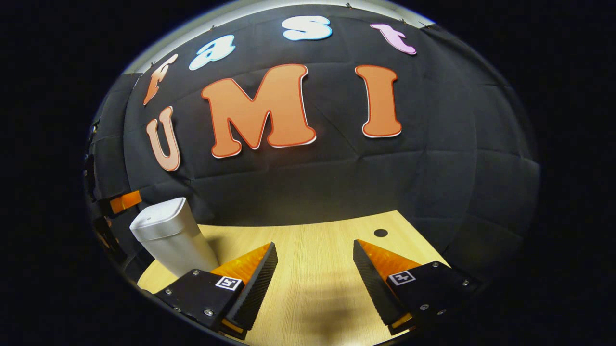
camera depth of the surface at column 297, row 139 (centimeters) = 53.8
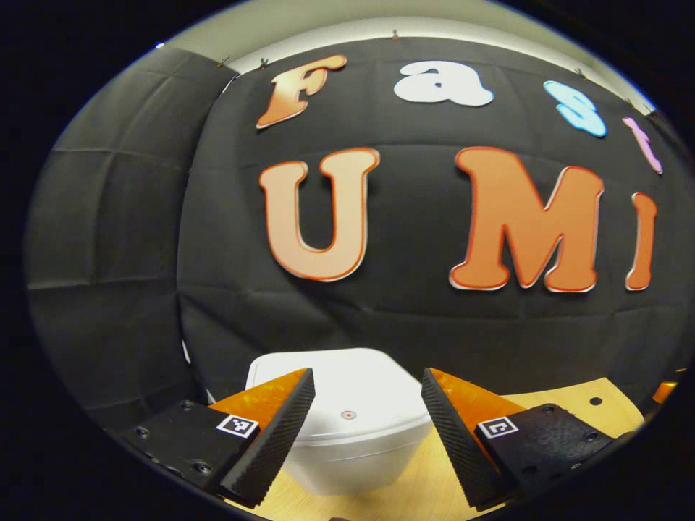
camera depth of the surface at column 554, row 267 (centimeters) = 34.0
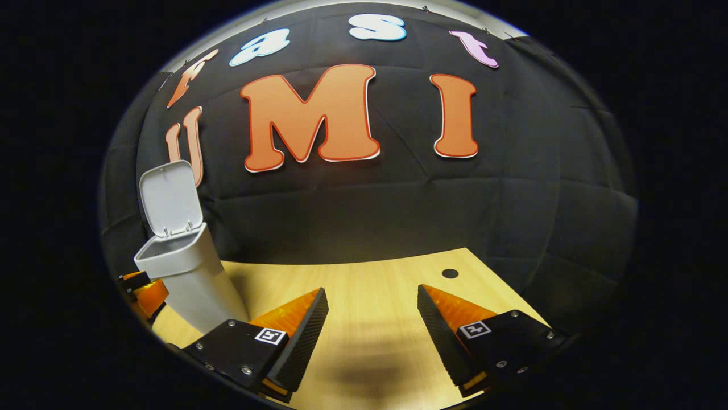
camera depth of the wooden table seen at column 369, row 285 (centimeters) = 54.1
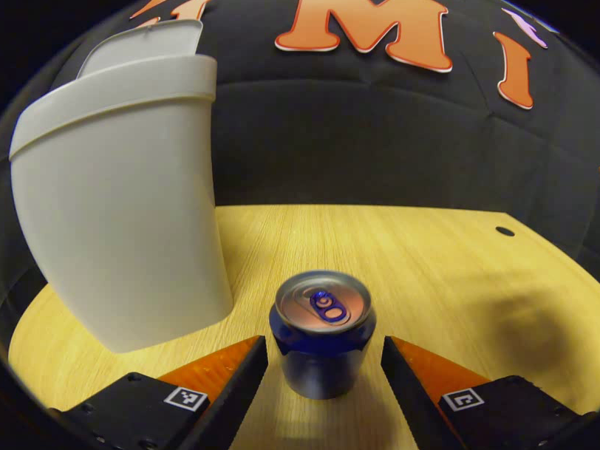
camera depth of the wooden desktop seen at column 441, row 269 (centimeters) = 34.5
